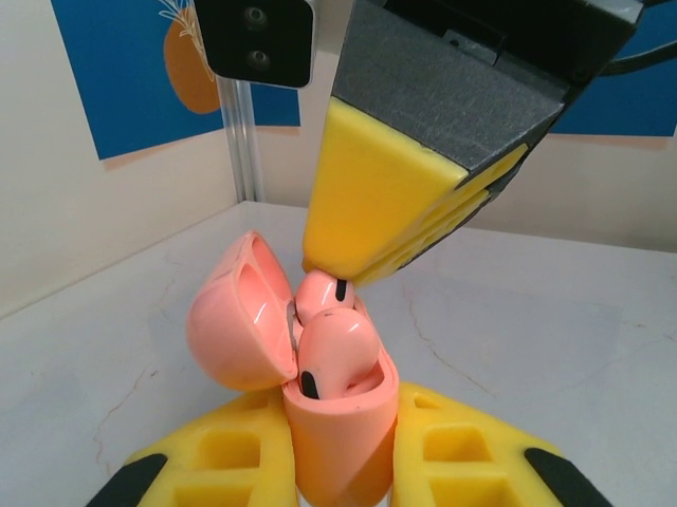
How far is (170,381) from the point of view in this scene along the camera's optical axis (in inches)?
13.38

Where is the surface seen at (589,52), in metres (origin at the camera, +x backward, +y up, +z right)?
(-0.101, 0.049, 0.061)

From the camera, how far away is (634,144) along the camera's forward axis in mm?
517

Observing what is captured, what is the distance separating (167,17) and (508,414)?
0.677 m

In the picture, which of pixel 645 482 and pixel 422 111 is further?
pixel 645 482

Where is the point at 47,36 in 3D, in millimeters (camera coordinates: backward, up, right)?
(-474, 248, -337)

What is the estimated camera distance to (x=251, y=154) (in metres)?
0.773

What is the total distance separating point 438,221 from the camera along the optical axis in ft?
0.355

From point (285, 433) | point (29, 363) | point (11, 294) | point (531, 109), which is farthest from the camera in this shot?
point (11, 294)

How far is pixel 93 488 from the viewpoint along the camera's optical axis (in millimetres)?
256

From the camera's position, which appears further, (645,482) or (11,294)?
(11,294)

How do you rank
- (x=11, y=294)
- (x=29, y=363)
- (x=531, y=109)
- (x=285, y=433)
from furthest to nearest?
(x=11, y=294), (x=29, y=363), (x=531, y=109), (x=285, y=433)

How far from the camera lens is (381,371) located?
8.0 cm

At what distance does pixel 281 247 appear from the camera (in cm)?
56.8

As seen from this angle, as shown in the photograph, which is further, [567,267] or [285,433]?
[567,267]

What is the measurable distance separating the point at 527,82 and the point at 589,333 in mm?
336

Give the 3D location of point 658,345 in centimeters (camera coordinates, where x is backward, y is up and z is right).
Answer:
(-34.4, -7.9, 26.7)

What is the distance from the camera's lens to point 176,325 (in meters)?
0.413

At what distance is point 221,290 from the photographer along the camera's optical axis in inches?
2.87

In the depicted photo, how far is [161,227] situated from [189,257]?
0.418 ft

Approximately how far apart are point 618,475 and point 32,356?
0.470 metres

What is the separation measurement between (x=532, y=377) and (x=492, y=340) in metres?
0.050

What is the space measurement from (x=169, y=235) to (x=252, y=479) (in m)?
0.661
